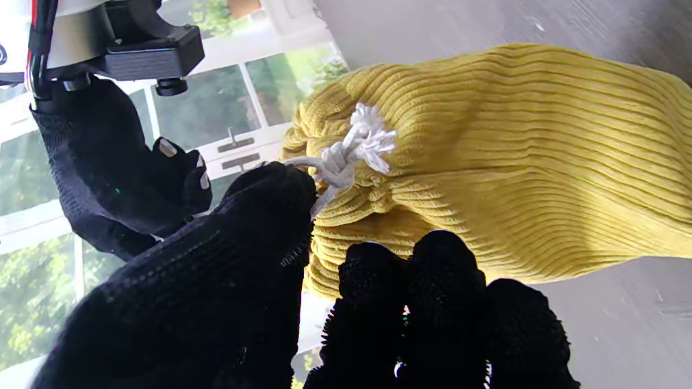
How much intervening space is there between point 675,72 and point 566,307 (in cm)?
21.5

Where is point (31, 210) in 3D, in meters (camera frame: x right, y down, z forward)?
(-0.572, 0.028, 0.637)

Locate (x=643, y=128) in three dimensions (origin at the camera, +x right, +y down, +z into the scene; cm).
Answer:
(10.3, -2.3, 13.7)

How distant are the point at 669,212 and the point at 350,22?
23.55 inches

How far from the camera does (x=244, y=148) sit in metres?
0.69

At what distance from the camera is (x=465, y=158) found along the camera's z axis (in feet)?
0.49

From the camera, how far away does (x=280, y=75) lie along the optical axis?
2.519 feet

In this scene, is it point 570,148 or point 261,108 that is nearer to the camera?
point 570,148

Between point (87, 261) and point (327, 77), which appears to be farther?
point (327, 77)

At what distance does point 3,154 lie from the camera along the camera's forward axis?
0.69m

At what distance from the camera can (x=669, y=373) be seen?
0.24 m

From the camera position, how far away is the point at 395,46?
487mm

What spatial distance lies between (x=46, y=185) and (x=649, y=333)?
0.87 metres

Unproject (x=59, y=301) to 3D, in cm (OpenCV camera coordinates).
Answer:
(-46.8, 17.5, 57.0)

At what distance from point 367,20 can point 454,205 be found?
0.48 metres

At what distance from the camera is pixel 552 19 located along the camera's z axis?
22.8 centimetres

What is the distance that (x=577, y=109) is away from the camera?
14.5cm

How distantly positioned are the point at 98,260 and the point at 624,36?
708mm

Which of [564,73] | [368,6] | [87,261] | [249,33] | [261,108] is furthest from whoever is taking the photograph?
[249,33]

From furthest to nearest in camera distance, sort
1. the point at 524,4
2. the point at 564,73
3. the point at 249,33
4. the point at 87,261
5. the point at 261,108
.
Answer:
the point at 249,33
the point at 261,108
the point at 87,261
the point at 524,4
the point at 564,73

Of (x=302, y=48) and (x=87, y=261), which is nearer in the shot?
(x=87, y=261)

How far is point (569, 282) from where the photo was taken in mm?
308
